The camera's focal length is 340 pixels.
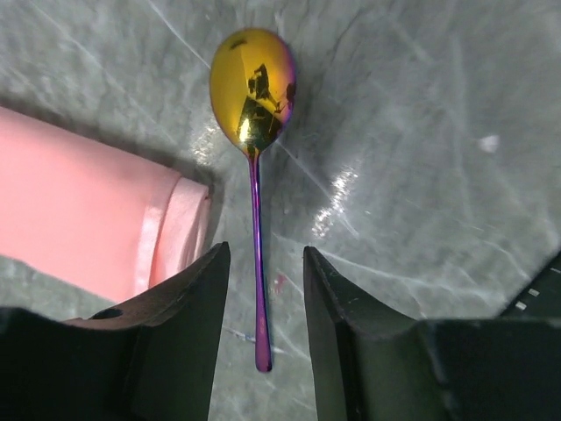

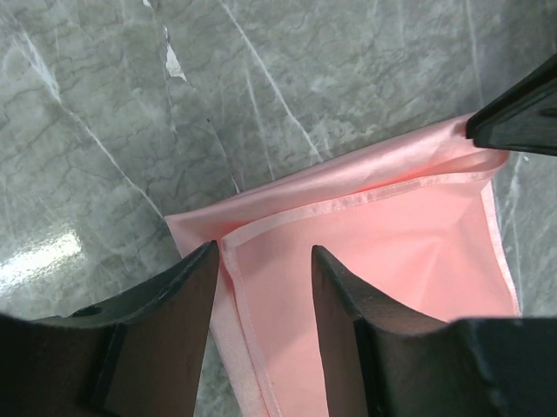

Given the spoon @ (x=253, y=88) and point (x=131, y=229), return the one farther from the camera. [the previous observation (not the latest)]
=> Point (x=131, y=229)
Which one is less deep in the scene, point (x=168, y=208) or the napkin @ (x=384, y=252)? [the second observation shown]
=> Point (x=168, y=208)
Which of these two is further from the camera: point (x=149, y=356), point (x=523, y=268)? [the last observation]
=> Point (x=523, y=268)
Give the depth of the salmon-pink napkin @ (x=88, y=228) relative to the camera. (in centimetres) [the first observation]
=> About 17.3 cm
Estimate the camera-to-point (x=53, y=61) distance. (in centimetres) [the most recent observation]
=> About 15.6 cm
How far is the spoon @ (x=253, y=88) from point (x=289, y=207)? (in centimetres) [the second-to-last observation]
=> About 7.0 cm
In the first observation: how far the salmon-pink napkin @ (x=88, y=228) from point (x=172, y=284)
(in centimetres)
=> About 10.1 cm
